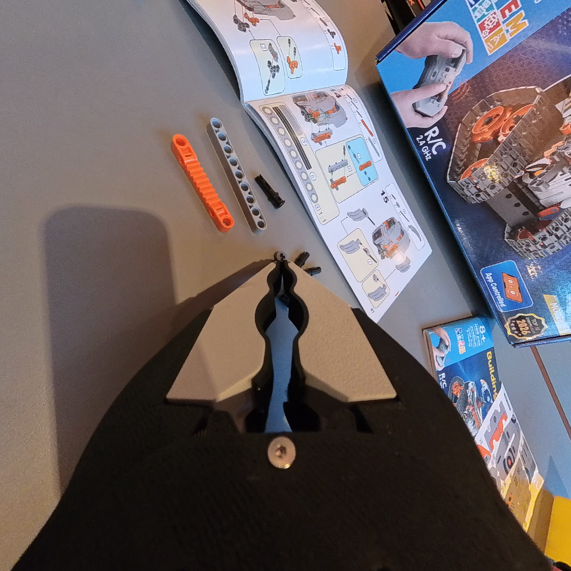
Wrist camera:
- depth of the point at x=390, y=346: 8.0 cm
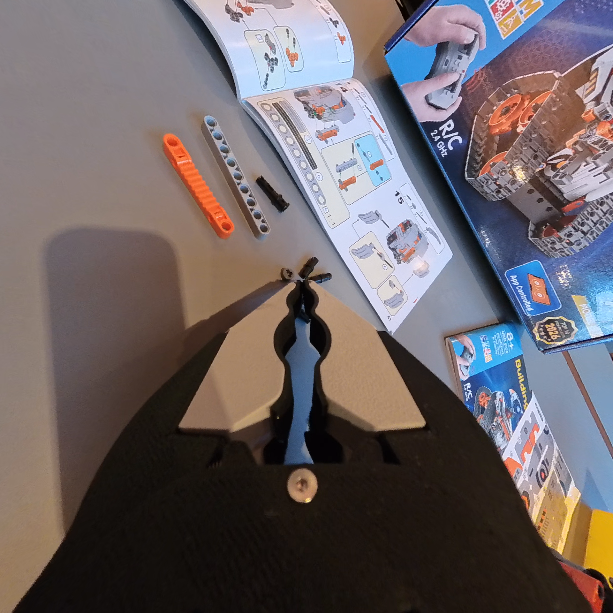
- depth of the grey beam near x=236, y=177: 14.9 cm
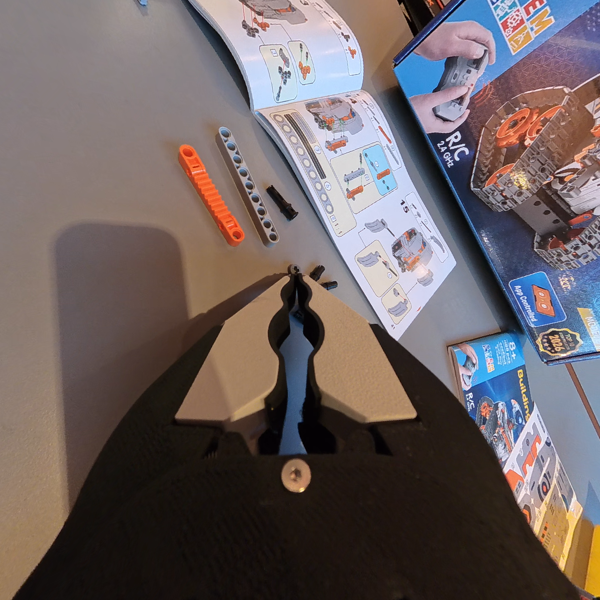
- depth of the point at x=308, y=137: 17.2 cm
